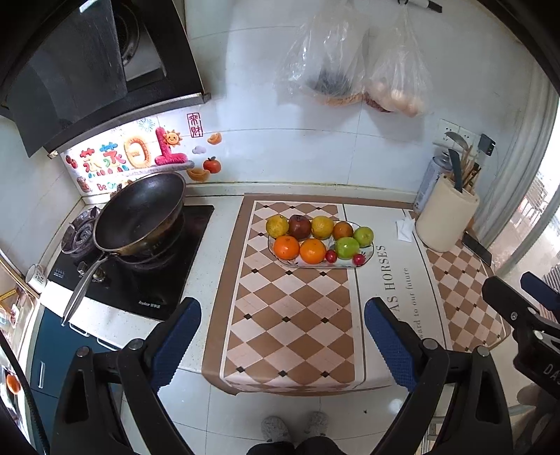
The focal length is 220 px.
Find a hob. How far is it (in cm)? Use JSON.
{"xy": [140, 277], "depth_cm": 49.8}
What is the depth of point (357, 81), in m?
0.371
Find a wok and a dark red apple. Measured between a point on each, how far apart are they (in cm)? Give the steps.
Wok: pixel (140, 217), depth ≈ 56.5 cm
Dark red apple: pixel (299, 226), depth ≈ 53.3 cm
Difference across the image ≈ 48.7 cm
Depth difference = 56.5 - 53.3 = 3.2 cm
Total distance = sqrt(difference across the image^2 + depth difference^2) = sqrt(48.7^2 + 3.2^2) = 48.8 cm
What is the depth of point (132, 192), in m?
0.557
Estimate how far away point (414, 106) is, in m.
0.361
